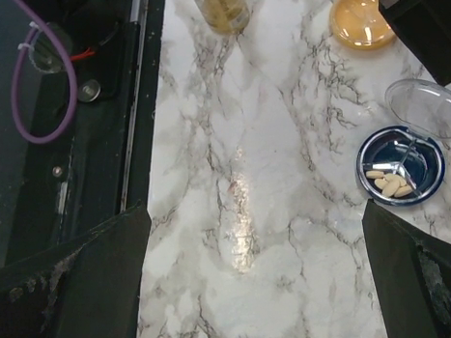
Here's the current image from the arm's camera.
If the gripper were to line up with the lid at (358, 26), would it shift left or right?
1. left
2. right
2.
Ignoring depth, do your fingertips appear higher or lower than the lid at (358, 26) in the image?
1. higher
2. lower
2.
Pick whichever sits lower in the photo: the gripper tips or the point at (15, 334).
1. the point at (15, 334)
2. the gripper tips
1.
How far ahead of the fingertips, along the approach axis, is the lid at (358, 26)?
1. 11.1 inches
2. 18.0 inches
1.
